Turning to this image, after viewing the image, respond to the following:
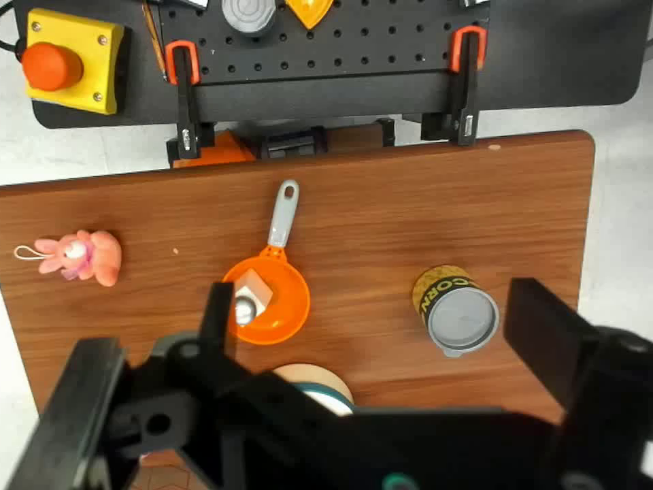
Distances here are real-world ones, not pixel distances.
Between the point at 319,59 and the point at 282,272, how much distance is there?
207mm

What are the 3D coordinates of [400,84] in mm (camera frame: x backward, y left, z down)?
(-497, -72, -158)

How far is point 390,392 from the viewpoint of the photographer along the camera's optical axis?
56.6 cm

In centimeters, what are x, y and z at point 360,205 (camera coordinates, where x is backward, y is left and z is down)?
(-48.9, -3.2, -3.8)

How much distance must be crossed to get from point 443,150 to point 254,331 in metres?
0.25

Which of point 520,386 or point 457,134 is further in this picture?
point 520,386

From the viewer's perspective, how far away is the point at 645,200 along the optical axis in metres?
1.33

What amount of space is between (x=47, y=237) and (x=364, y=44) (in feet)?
1.18

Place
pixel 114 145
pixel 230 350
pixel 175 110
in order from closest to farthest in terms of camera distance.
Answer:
pixel 230 350, pixel 175 110, pixel 114 145

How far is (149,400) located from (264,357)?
0.44m

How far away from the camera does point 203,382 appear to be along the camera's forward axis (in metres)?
0.10

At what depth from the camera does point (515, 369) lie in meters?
0.57

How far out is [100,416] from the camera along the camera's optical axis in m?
0.09

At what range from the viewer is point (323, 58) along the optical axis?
1.562ft

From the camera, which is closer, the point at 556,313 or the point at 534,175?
the point at 556,313

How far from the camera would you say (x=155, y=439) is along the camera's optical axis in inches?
4.35

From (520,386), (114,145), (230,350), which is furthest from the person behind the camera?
(114,145)

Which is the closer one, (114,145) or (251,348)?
(251,348)

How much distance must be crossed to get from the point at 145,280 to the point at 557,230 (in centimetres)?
41.5

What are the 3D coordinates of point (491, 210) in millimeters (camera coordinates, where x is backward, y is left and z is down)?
(-502, -159, -33)

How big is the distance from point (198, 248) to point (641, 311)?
137.5 cm

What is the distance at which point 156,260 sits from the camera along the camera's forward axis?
49.2cm

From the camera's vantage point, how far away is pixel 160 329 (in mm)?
518
